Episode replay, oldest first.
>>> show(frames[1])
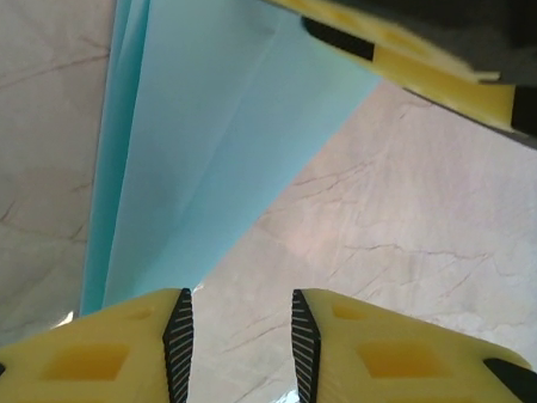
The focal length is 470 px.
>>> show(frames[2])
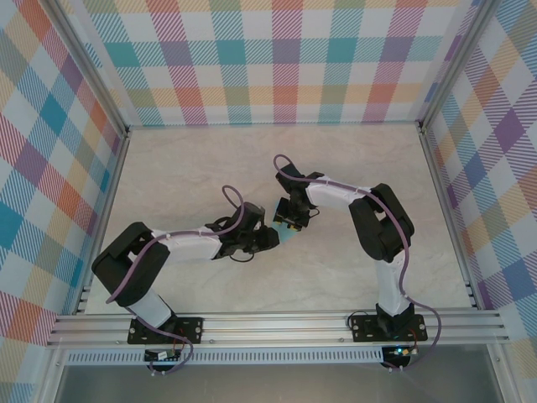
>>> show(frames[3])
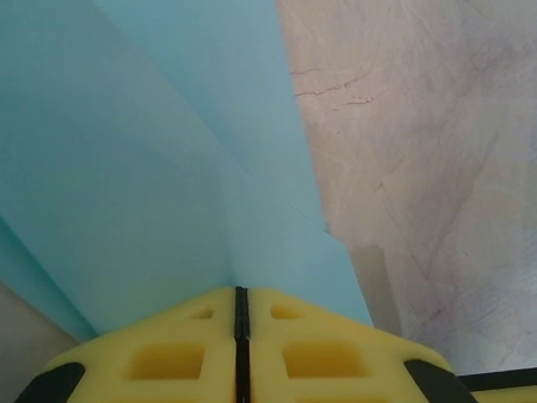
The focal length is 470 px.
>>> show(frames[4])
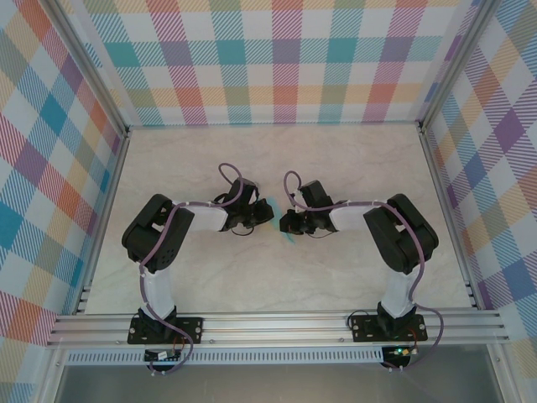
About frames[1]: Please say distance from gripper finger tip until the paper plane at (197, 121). 2 inches
